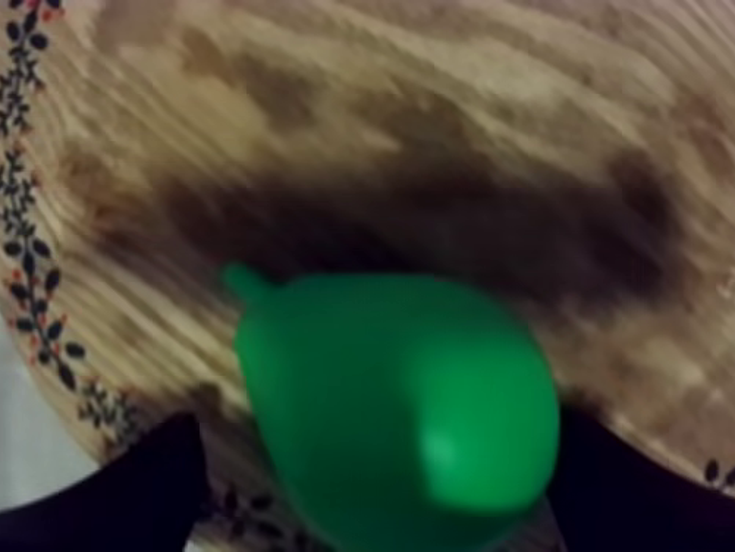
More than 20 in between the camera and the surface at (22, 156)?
Nope
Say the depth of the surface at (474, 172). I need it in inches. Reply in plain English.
It's roughly 6.1 in from the lens.
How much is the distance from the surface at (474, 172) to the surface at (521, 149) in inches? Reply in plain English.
I'd say 0.6 in.
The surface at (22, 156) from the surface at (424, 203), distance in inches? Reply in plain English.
5.5 in
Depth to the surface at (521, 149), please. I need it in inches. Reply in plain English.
It's 6.0 in away.
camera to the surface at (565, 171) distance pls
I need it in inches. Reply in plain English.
Roughly 6.0 in.
